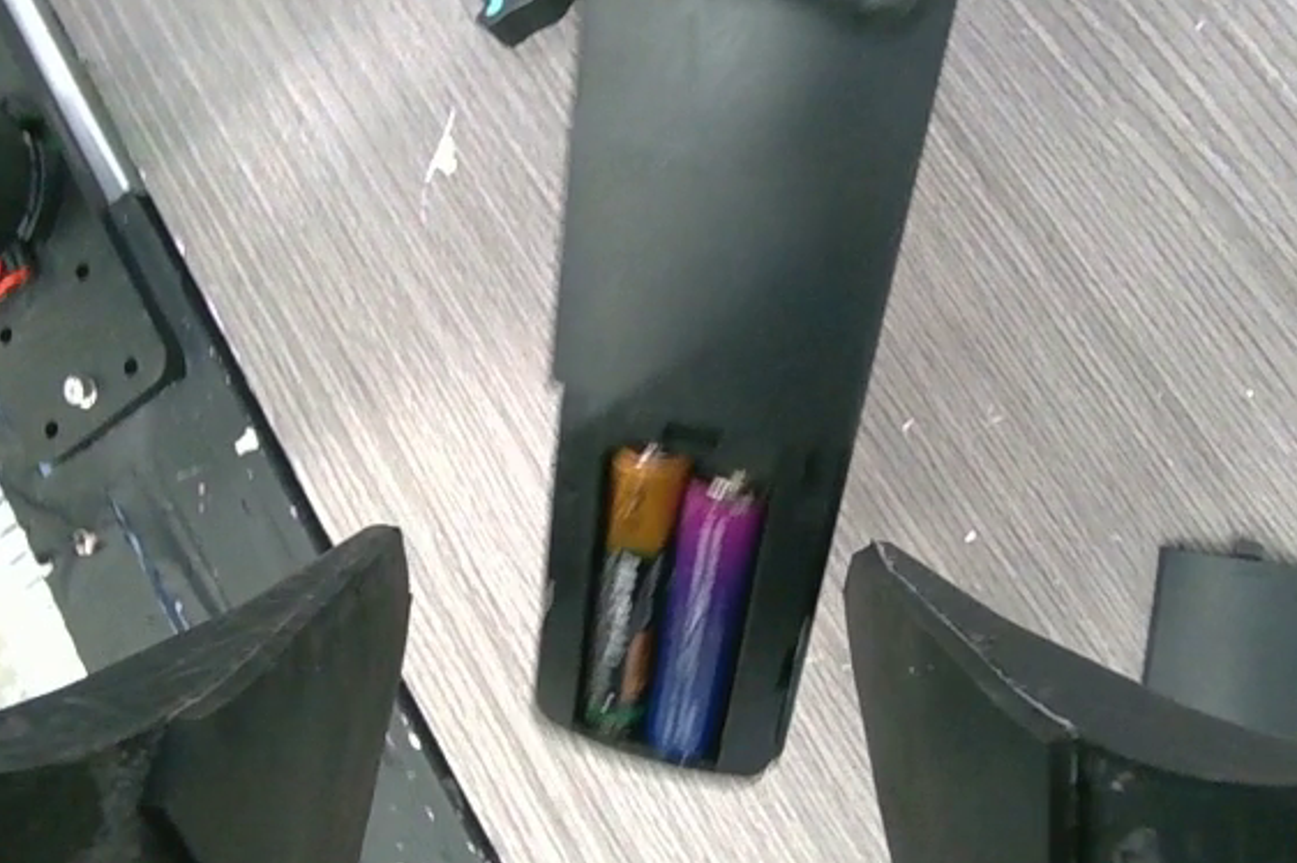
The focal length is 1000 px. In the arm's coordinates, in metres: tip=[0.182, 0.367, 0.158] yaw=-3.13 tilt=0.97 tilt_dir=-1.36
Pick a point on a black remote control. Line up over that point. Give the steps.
Black remote control: pixel (746, 229)
Where the gripper would land: (624, 552)
Offset right in the picture: about 0.025 m
Offset up in the picture: about 0.037 m
Picture right, in the arm's axes = (cos(yaw), sin(yaw)) = (cos(-3.13), sin(-3.13)) = (-1.000, -0.012)
Picture up, in the arm's axes = (-sin(yaw), cos(yaw)) = (0.012, -1.000)
Move = offset right * picture right + offset up * picture up = 0.025 * (-1.000, -0.012) + 0.037 * (0.012, -1.000) = (-0.025, -0.037) m
Goal = tip + move = (0.182, 0.367) + (-0.025, -0.037) = (0.157, 0.330) m
Length of the move = sqrt((-0.025)^2 + (-0.037)^2) = 0.045 m
Already lined up (within 0.02 m)? 0.045 >= 0.02, so no
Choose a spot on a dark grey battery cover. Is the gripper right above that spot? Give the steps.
Dark grey battery cover: pixel (1235, 633)
Where the gripper would land: (624, 552)
Offset right in the picture: about 0.117 m
Offset up in the picture: about -0.024 m
Picture right, in the arm's axes = (cos(yaw), sin(yaw)) = (cos(-3.13), sin(-3.13)) = (-1.000, -0.012)
Picture up, in the arm's axes = (-sin(yaw), cos(yaw)) = (0.012, -1.000)
Move = offset right * picture right + offset up * picture up = 0.117 * (-1.000, -0.012) + (-0.024) * (0.012, -1.000) = (-0.117, 0.023) m
Goal = tip + move = (0.182, 0.367) + (-0.117, 0.023) = (0.065, 0.390) m
Length of the move = sqrt((-0.117)^2 + 0.023^2) = 0.119 m
Lined up (within 0.02 m)? 0.119 >= 0.02, so no
